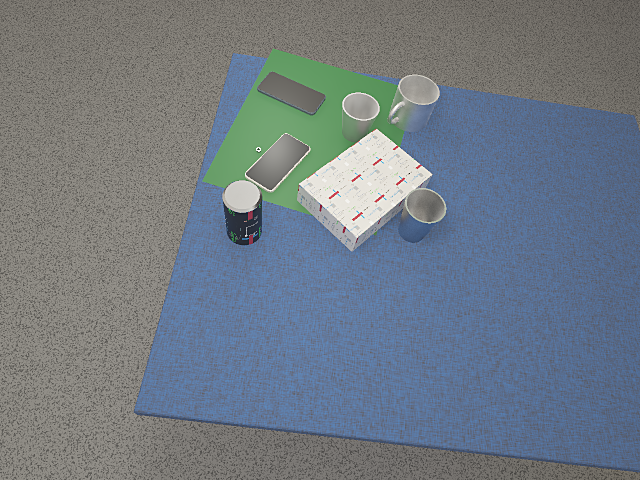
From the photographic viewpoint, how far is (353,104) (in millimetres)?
1005

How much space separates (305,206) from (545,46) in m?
1.95

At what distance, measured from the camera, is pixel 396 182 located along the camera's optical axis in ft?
2.99

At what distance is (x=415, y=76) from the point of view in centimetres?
103.1

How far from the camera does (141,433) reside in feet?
4.09

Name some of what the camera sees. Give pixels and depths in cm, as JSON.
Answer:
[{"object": "can", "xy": [243, 212], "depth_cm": 76.9}]

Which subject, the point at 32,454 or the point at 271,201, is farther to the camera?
the point at 32,454

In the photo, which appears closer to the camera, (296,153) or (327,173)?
(327,173)

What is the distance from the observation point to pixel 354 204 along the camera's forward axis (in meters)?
0.88

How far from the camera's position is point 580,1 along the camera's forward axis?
2.48 metres

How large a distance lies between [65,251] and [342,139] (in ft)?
3.27

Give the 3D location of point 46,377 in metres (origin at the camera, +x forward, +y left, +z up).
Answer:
(1.287, 0.753, -0.379)

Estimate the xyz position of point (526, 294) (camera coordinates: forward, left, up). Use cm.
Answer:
(88.8, -39.2, -10.4)

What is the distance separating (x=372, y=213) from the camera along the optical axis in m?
0.87

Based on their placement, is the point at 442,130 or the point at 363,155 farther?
the point at 442,130

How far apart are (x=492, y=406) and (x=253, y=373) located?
400 mm

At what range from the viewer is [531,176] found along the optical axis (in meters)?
1.03

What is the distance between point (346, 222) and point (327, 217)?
0.145ft
